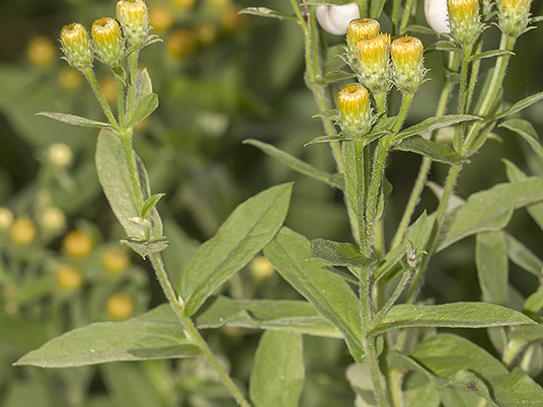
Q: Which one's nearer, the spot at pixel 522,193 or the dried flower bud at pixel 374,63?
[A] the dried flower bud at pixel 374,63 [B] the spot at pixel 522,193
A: [A] the dried flower bud at pixel 374,63
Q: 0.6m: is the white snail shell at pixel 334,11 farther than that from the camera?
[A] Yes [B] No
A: [B] No
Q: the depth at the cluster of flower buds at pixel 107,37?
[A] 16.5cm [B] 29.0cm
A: [B] 29.0cm
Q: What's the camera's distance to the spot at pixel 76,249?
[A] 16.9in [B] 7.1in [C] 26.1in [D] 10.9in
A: [A] 16.9in
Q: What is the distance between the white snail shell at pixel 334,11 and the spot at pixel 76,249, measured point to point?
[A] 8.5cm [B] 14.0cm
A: [B] 14.0cm
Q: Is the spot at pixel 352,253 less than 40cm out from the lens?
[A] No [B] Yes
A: [B] Yes
